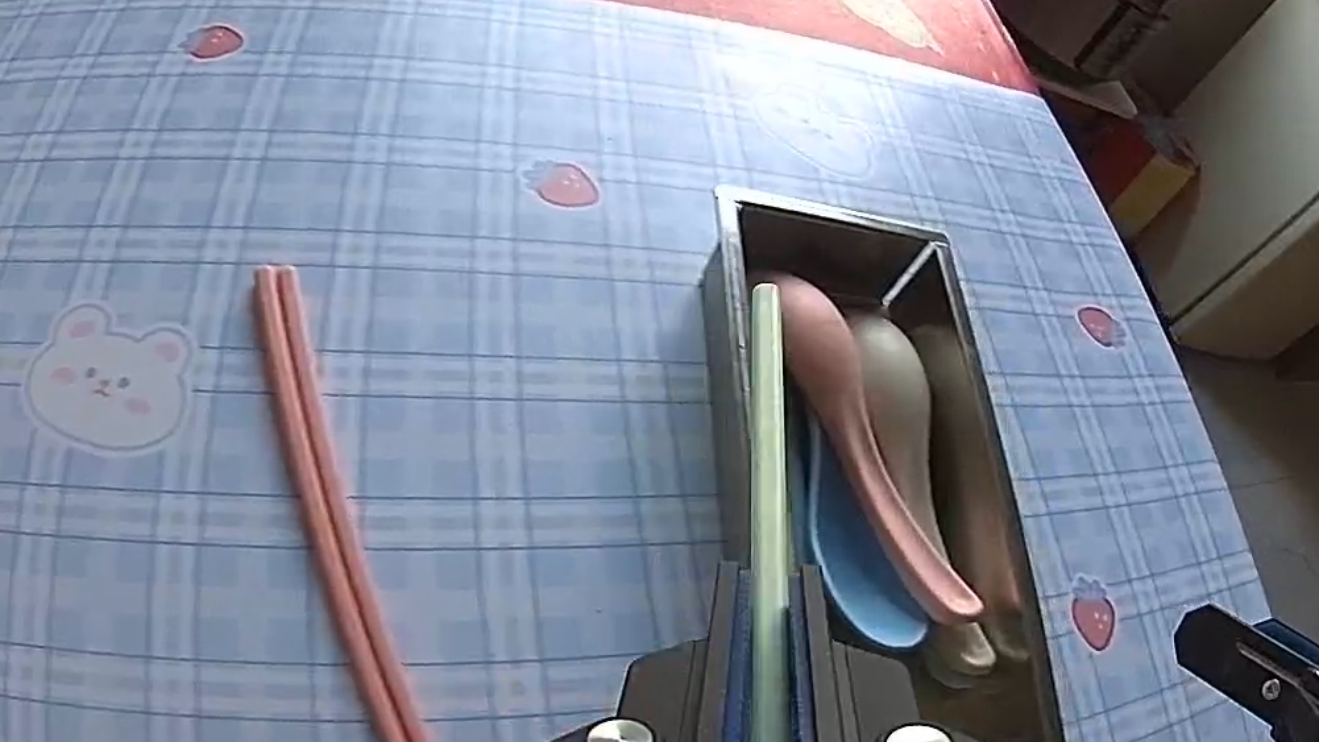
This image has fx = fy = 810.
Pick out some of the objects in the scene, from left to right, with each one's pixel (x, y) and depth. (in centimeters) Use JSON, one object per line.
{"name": "pink spoon", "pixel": [822, 355], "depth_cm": 27.4}
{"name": "blue spoon", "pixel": [857, 573], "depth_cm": 25.1}
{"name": "beige spoon", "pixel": [898, 396], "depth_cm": 28.5}

